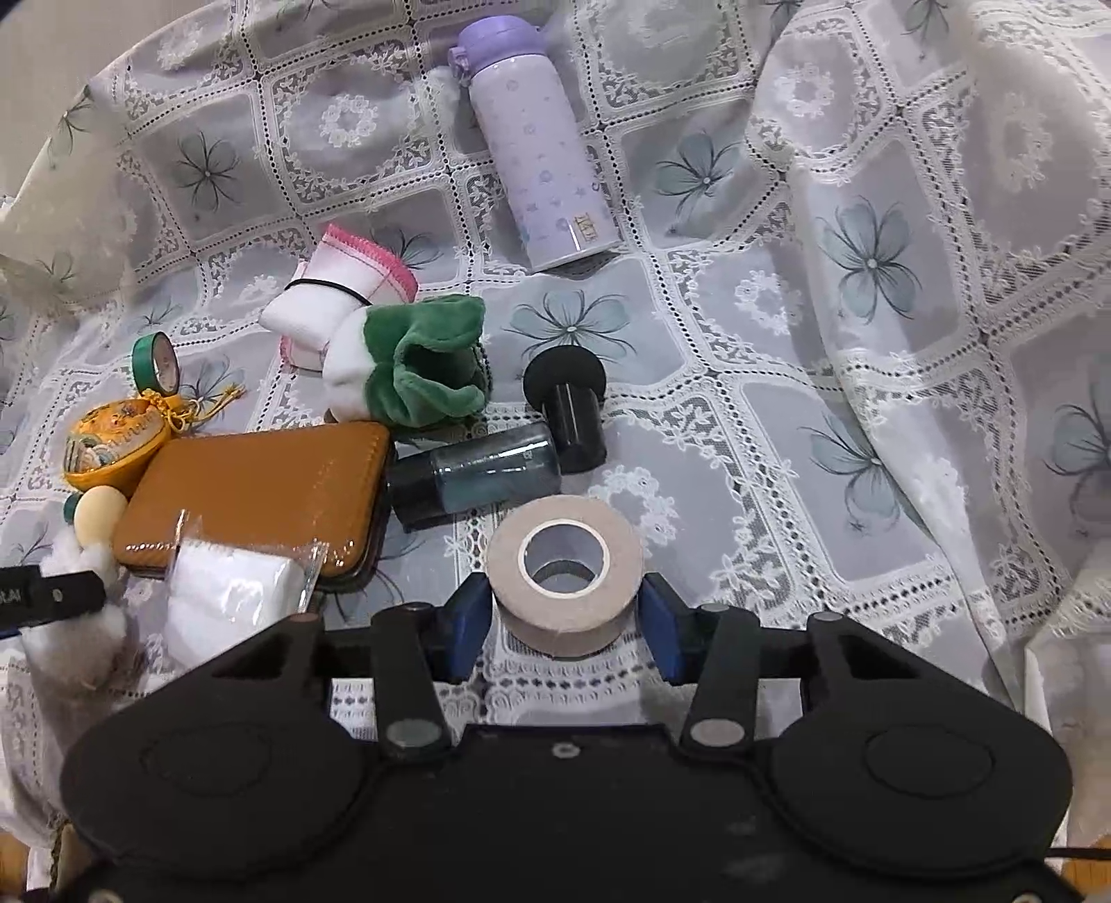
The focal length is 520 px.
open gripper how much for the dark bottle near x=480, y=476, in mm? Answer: around 29 millimetres
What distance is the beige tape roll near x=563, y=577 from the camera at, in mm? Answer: around 149 millimetres
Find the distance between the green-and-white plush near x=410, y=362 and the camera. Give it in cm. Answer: around 21.4 centimetres
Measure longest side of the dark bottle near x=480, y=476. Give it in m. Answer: around 0.070 metres
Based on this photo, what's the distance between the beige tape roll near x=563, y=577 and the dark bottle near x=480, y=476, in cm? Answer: around 6.9 centimetres
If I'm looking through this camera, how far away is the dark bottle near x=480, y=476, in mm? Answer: around 203 millimetres
